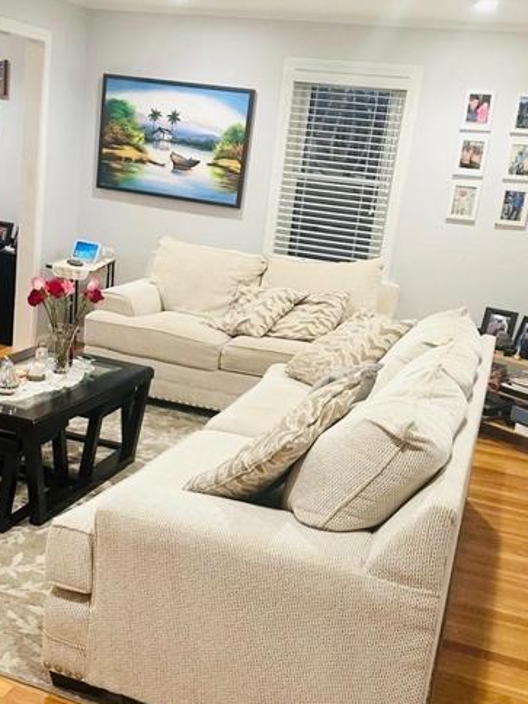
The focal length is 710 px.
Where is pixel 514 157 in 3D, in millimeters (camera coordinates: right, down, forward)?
(1627, -1262, 4567)

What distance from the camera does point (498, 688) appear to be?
2185 millimetres

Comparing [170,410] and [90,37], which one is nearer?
[170,410]

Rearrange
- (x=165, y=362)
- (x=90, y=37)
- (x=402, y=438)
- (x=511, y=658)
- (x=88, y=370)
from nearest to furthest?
(x=402, y=438) < (x=511, y=658) < (x=88, y=370) < (x=165, y=362) < (x=90, y=37)

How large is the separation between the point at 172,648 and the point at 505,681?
3.64 ft

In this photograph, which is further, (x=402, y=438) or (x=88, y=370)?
(x=88, y=370)

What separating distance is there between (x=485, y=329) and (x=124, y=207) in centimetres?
285

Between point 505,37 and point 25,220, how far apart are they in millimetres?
3518

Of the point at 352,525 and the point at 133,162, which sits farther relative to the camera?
the point at 133,162

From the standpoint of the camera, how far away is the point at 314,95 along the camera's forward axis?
16.4 feet

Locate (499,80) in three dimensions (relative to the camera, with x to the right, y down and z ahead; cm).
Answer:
(152, -174, 452)

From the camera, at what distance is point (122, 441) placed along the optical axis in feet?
11.3

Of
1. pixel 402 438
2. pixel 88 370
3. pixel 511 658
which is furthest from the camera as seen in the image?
pixel 88 370

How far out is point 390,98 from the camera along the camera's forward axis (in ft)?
15.8

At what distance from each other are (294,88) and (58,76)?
1.71 metres

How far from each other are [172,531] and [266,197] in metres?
3.76

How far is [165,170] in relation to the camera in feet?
17.5

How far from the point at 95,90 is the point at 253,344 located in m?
2.61

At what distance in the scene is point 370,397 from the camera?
2.26 meters

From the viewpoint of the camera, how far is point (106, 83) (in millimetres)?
5374

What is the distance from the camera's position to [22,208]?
17.2 ft

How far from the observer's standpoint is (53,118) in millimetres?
5176

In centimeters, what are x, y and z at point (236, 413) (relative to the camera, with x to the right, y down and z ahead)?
(-12, 26, 304)
